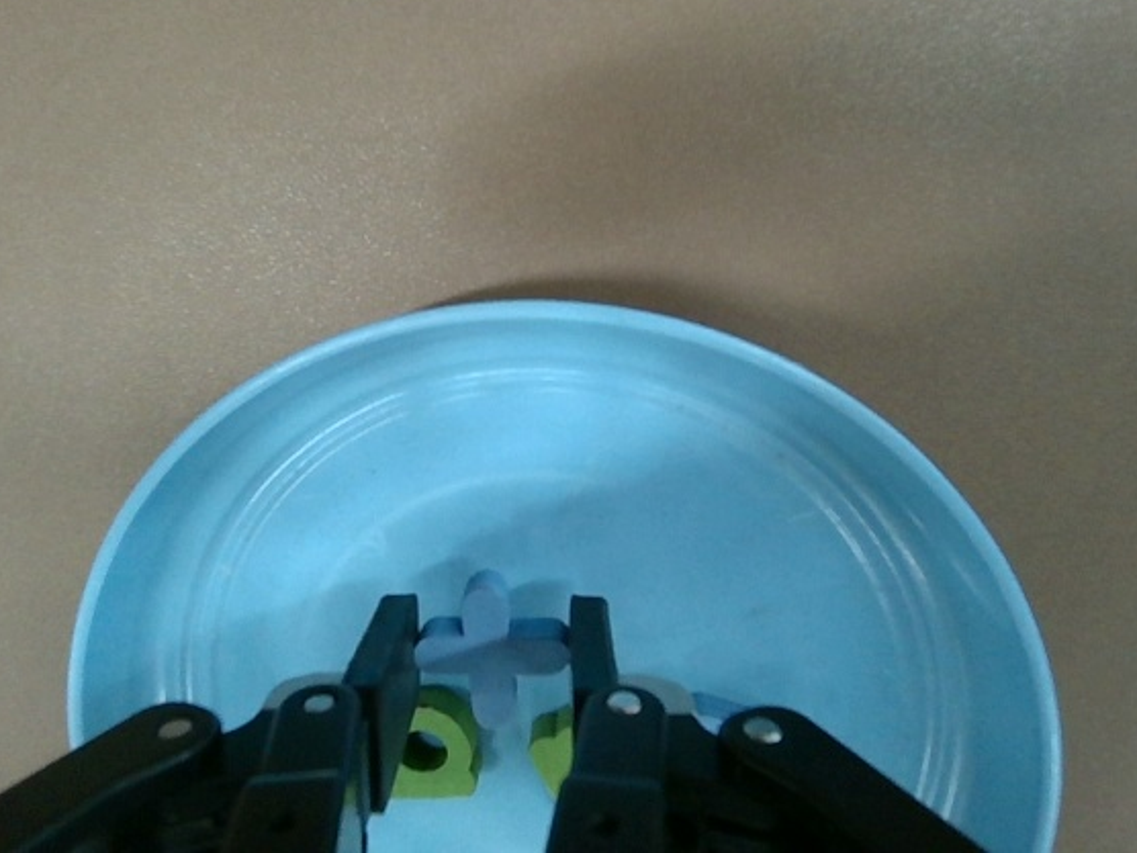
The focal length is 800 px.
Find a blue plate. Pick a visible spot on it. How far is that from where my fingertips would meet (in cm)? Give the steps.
Where the fingertips would meet: at (490, 670), depth ≈ 16.4 cm
Blue plate: at (782, 555), depth ≈ 16.8 cm
Forward = object depth − fingertip depth = 16.8 − 16.4 = 0.4 cm
Right of the fingertips ≈ 6.2 cm
Down from the fingertips ≈ -2.3 cm
Straight-line distance = √(forward² + right² + down²) = √(0.4² + 6.2² + (-2.3)²) = 6.6 cm
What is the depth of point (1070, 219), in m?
0.154
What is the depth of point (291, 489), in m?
0.172
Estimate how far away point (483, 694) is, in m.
0.150
